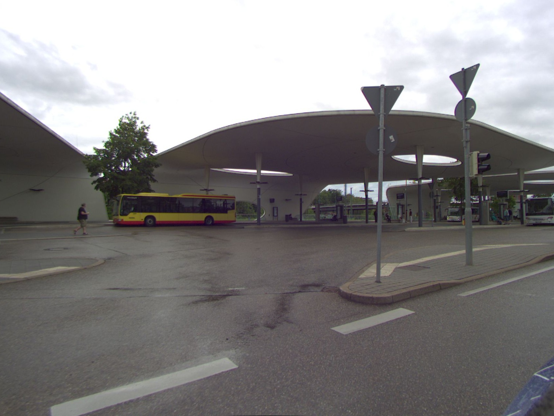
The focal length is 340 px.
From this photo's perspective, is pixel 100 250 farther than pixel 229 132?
No

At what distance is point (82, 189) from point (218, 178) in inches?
720

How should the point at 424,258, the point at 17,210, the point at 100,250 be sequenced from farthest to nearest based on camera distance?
1. the point at 17,210
2. the point at 100,250
3. the point at 424,258

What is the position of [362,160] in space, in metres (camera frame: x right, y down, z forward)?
(9.24, -4.95, 37.30)

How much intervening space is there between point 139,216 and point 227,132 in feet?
36.9

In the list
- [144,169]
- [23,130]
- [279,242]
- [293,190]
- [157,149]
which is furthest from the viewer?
[293,190]

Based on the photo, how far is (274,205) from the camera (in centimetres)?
5883

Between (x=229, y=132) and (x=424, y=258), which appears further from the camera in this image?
(x=229, y=132)

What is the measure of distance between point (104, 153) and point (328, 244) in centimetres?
2569

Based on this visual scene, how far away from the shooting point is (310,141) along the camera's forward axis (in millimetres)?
27840

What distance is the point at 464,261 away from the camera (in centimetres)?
929

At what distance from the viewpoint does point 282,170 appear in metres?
44.9

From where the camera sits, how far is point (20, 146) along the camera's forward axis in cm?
2864

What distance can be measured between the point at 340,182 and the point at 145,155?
35.2 metres

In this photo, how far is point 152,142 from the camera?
3506 cm

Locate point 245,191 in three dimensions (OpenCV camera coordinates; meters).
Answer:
(-5.07, -2.61, 55.18)

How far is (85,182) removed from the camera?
4123 centimetres

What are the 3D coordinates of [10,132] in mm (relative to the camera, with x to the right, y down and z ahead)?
(-19414, -5284, 24568)

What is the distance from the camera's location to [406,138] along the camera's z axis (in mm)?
26881

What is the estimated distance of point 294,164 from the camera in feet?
129

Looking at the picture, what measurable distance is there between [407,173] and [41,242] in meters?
44.9

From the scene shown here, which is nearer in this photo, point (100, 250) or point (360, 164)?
point (100, 250)

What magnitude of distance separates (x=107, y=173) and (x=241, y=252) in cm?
2385
